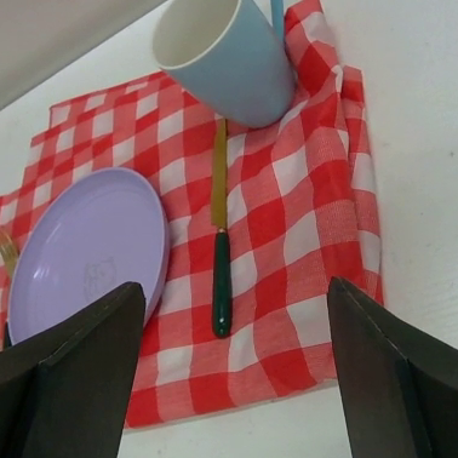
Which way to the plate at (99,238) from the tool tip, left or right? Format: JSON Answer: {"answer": "left"}
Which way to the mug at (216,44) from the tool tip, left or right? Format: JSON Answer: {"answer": "left"}
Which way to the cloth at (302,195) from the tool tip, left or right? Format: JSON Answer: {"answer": "right"}
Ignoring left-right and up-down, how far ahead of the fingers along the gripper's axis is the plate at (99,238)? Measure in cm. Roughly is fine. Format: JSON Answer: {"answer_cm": 21}
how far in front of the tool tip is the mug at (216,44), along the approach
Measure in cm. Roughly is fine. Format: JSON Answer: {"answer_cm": 21}
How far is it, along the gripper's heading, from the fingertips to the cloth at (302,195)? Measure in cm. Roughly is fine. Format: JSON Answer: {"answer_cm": 15}
